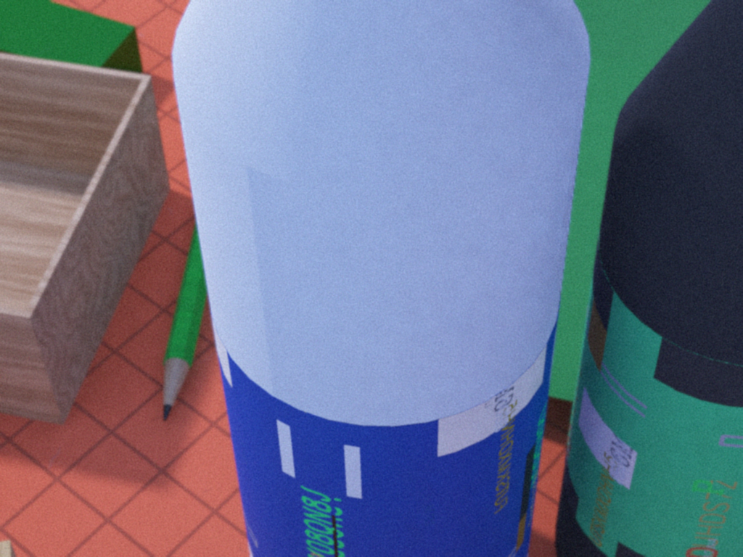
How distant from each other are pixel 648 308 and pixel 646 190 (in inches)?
1.35

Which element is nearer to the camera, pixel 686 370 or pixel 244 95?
pixel 244 95

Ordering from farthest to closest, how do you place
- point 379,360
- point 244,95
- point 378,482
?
1. point 378,482
2. point 379,360
3. point 244,95

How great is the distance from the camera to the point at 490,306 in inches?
12.47

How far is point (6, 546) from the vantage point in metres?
0.442

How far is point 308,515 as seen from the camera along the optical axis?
37.9 centimetres

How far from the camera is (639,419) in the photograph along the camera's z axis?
1.280 ft

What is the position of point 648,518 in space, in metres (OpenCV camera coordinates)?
(0.079, 0.068, 0.418)

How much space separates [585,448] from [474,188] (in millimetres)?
163

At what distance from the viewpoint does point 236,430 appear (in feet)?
1.263

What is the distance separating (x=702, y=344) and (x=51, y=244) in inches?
12.21

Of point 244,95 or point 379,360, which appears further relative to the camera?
point 379,360

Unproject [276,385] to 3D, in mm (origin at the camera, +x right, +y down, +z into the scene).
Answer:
(-22, 25, 342)

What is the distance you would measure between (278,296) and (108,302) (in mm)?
254

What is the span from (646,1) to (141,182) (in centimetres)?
24.7

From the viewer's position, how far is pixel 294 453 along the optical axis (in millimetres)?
360

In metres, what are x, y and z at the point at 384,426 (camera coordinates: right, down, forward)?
(0.003, 0.034, 0.340)

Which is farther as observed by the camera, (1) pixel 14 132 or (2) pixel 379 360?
(1) pixel 14 132

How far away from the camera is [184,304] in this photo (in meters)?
0.553

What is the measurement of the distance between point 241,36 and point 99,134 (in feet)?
1.043

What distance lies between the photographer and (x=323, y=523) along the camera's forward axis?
1.244 feet

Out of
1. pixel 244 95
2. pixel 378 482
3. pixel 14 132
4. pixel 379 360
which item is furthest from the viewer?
pixel 14 132

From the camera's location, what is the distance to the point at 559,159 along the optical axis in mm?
301
